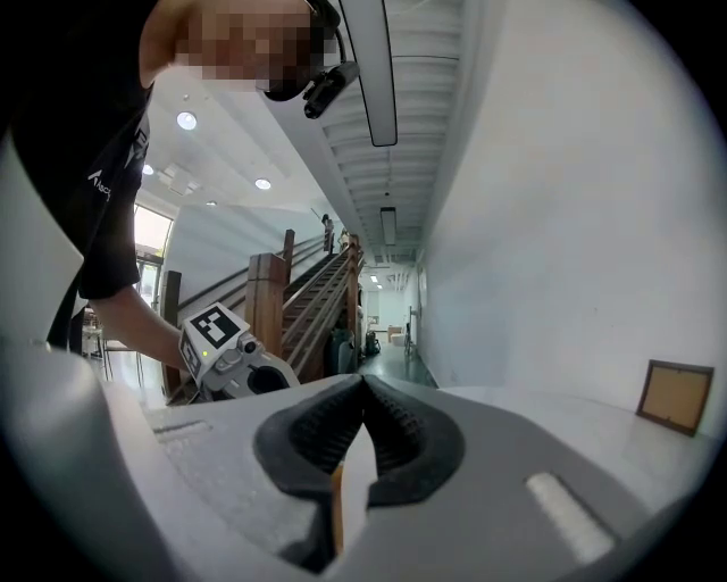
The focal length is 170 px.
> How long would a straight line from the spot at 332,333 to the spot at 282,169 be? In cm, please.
259.5 cm
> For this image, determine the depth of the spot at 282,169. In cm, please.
About 219.8 cm from the camera.
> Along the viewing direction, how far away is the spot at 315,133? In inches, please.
That's 46.7 in.
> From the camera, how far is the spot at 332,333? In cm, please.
That's 225.7 cm.
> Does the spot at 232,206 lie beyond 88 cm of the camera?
Yes.
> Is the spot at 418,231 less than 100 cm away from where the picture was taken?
No.
